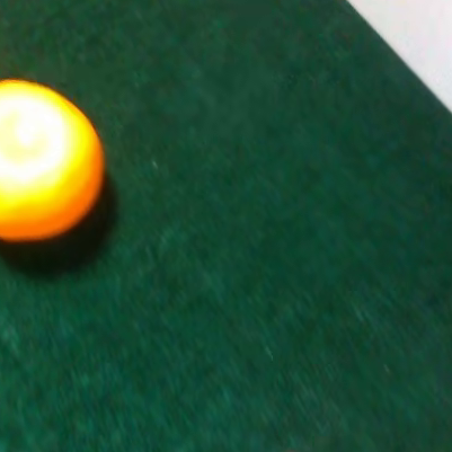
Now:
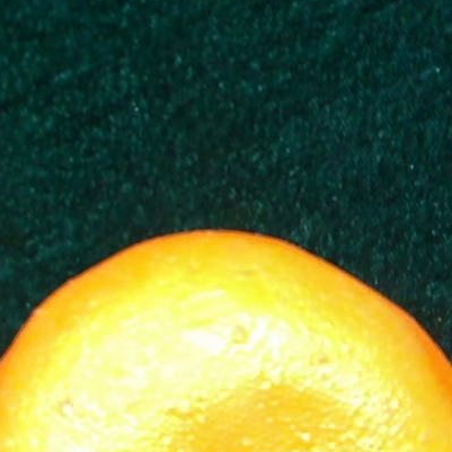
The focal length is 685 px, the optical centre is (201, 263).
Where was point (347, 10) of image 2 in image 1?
[42, 26]
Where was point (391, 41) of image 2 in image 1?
[60, 33]
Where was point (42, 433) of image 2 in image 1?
out of view
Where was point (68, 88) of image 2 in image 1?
out of view
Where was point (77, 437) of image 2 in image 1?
out of view
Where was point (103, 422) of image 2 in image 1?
out of view
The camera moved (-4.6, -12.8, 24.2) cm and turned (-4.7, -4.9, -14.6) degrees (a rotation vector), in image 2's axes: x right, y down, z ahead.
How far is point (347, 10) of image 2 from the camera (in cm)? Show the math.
In image 1: (42, 26)
Lens distortion: small
Without the rotation = (42, 26) rotated by (4.7, 4.9, 14.6) degrees = (171, -61)
Parallax in x = 171 − 347 = -176 px
Pixels from centre = 171 − 201 = -30 px
Depth = (focal length × move right − pixels from centre × move ahead) / parallax = (685 × (-4.6) − (-30) × 24.2) / (-176) = (-3151 − (-726)) / (-176) = -2425 / (-176) = 13.8 cm
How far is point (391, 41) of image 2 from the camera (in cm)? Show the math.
In image 1: (60, 33)
Lens distortion: small
Without the rotation = (60, 33) rotated by (4.7, 4.9, 14.6) degrees = (187, -50)
Parallax in x = 187 − 391 = -204 px
Pixels from centre = 187 − 201 = -14 px
Depth = (focal length × move right − pixels from centre × move ahead) / parallax = (685 × (-4.6) − (-14) × 24.2) / (-204) = (-3151 − (-338.8)) / (-204) = -2812.2 / (-204) = 13.8 cm
